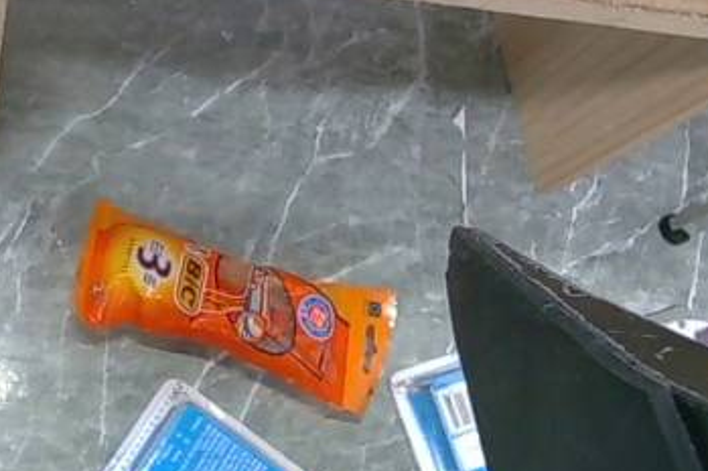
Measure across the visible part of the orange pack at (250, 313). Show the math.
Actual size ≈ 17.9 cm
Opposite edges: (82, 261), (386, 356)
Size in the image = √((386 - 82)² + (356 - 261)²) = 318 px
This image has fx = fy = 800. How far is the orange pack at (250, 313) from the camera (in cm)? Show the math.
Depth = focal length · actual size / size in the image = 800 · 17.9 / 318 = 45.0 cm
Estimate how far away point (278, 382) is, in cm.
44.2
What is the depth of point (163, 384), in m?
0.421
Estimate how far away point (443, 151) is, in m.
0.547
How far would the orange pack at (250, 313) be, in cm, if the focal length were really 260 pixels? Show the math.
Depth = focal length · actual size / size in the image = 260 · 17.9 / 318 = 14.6 cm
